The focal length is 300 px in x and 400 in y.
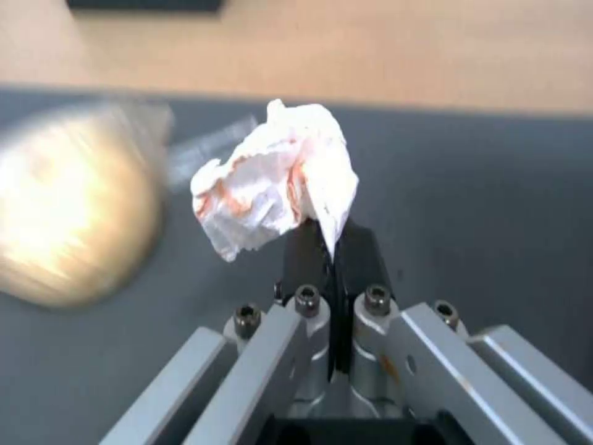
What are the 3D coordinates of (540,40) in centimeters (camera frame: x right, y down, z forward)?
(30.0, -16.9, 36.5)

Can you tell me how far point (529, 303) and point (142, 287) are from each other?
0.23 metres

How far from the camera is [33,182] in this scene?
0.15 metres

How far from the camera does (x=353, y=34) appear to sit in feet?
1.25

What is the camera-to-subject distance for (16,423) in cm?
14.1

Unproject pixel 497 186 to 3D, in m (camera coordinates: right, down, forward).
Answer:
(0.148, -0.020, 0.219)

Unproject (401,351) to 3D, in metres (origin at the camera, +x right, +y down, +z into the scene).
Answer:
(0.028, 0.026, 0.082)

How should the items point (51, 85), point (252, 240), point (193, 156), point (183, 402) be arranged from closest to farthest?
point (183, 402) → point (252, 240) → point (193, 156) → point (51, 85)

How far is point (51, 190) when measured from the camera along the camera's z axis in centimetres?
14.5

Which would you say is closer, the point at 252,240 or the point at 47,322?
the point at 252,240

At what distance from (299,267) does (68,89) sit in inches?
13.57

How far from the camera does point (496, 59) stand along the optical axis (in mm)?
337

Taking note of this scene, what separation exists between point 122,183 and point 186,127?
0.406 feet

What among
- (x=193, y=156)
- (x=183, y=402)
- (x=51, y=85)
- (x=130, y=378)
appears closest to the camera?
(x=183, y=402)

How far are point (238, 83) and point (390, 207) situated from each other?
0.644 feet

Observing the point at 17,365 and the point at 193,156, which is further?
the point at 193,156

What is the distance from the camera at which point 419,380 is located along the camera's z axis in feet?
0.25

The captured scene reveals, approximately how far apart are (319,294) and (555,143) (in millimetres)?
266

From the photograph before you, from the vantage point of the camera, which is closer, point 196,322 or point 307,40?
point 196,322

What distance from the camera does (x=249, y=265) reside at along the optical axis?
186 mm

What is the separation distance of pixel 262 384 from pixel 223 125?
0.762 feet

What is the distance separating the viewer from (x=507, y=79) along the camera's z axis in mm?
311

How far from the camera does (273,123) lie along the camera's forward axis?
0.12 meters
